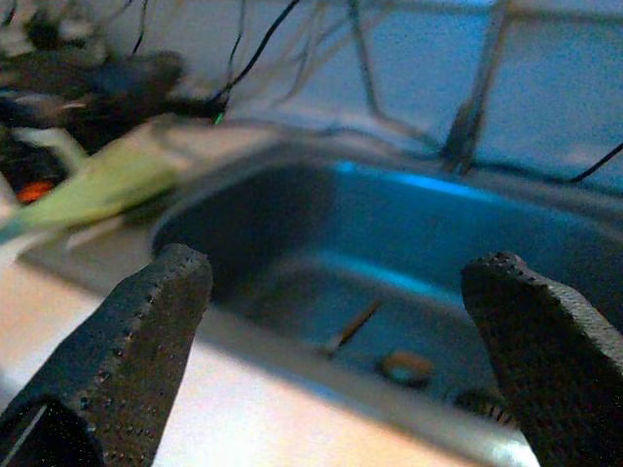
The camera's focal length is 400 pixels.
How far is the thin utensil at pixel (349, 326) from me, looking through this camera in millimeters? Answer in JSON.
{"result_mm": 507}
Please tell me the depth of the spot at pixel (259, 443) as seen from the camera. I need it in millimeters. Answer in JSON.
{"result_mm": 184}
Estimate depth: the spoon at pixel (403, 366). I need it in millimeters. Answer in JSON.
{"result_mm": 450}
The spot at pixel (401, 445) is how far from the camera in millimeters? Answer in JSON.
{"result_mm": 187}
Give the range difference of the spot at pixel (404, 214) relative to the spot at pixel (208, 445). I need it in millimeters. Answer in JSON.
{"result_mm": 356}
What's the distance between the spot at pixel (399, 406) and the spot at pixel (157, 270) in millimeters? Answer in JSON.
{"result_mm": 169}
